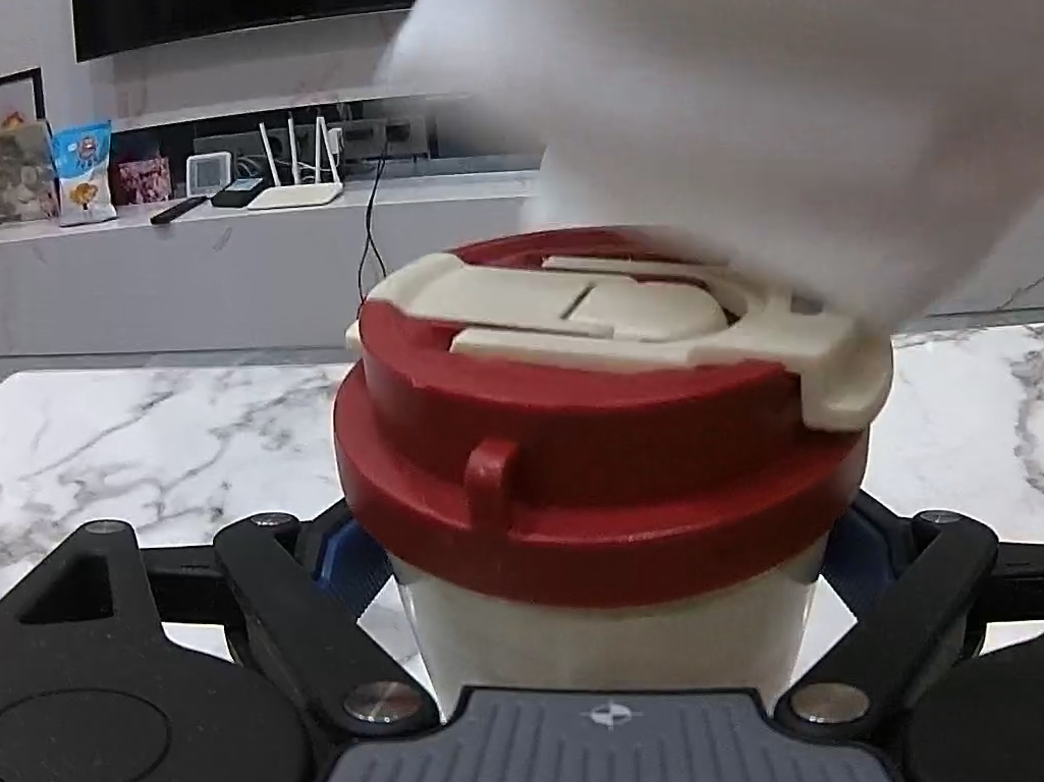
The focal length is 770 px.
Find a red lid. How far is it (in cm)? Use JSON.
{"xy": [511, 481], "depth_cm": 9.0}
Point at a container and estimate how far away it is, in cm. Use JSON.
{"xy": [602, 453], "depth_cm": 8.8}
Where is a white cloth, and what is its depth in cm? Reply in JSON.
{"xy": [828, 58], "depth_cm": 8.6}
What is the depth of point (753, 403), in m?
0.092
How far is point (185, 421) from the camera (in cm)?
43.9
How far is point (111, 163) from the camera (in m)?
1.653
